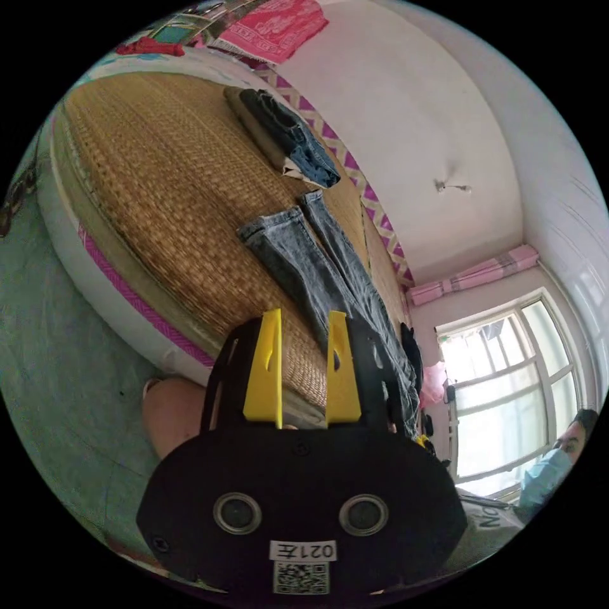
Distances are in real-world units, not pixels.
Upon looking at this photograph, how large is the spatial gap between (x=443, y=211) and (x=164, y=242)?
333.3cm

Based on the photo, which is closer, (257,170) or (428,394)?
(257,170)

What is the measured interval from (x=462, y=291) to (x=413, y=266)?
1040 mm

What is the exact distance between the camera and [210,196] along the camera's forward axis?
9.20 inches

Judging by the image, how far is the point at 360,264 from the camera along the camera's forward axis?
2.392 ft

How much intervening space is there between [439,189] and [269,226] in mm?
3030

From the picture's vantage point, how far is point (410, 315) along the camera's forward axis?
9.396 ft

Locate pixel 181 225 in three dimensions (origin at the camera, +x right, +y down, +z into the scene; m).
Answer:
(-0.165, -0.111, 0.187)

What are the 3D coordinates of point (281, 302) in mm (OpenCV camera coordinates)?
(-42, -12, 305)

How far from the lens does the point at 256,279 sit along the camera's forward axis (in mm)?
274

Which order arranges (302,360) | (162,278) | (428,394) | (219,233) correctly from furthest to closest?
(428,394) > (302,360) > (219,233) > (162,278)

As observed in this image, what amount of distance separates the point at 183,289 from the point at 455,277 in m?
3.681

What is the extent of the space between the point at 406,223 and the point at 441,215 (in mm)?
632

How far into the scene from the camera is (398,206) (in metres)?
2.263

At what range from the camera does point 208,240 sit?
0.218 meters

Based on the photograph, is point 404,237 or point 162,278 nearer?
point 162,278

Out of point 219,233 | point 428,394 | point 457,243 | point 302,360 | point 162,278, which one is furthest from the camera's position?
point 457,243

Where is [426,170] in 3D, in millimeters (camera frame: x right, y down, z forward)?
(1713, -1977, 1714)

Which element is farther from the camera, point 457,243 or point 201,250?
point 457,243

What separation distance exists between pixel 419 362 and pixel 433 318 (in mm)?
1898

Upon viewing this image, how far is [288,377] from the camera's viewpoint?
0.880 feet

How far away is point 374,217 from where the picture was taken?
2.495 m

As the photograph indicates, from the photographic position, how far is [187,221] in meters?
0.196
